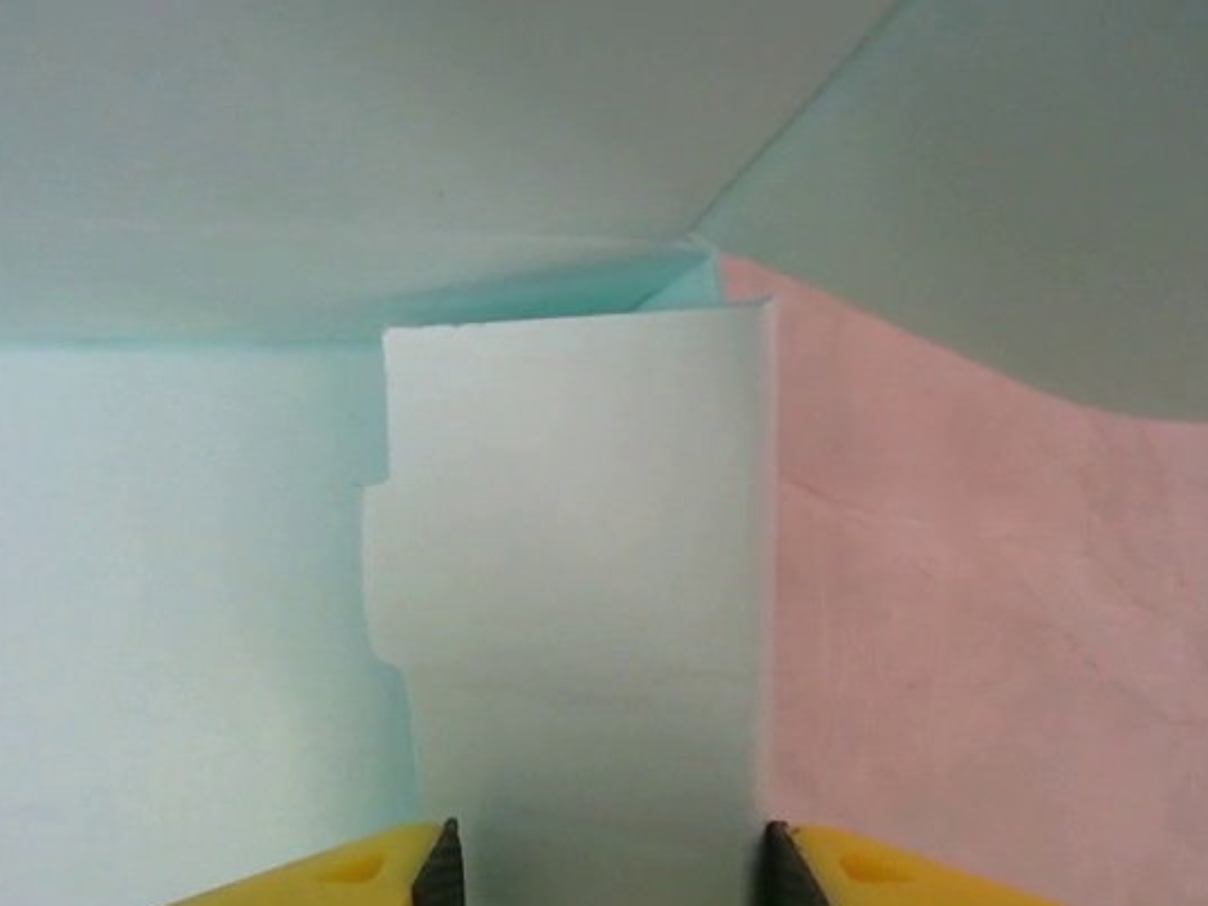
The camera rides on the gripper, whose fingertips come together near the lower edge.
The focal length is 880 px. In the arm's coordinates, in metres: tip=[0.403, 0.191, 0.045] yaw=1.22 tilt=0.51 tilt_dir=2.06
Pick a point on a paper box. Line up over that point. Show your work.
Paper box: pixel (579, 651)
Spot straight below the gripper: (604, 859)
Error right in the image: about -0.002 m
Error up in the image: about 0.023 m
Image right, in the arm's axes = (cos(yaw), sin(yaw)) = (cos(1.22), sin(1.22)) = (0.344, 0.939)
Image up, in the arm's axes = (-sin(yaw), cos(yaw)) = (-0.939, 0.344)
Move = error right * image right + error up * image up = -0.002 * (0.344, 0.939) + 0.023 * (-0.939, 0.344) = (-0.022, 0.006) m
Goal = tip + move = (0.403, 0.191) + (-0.022, 0.006) = (0.381, 0.197) m
Length of the move = sqrt((-0.022)^2 + 0.006^2) = 0.023 m
Lined up to begin with (within 0.02 m)? 0.023 >= 0.02, so no
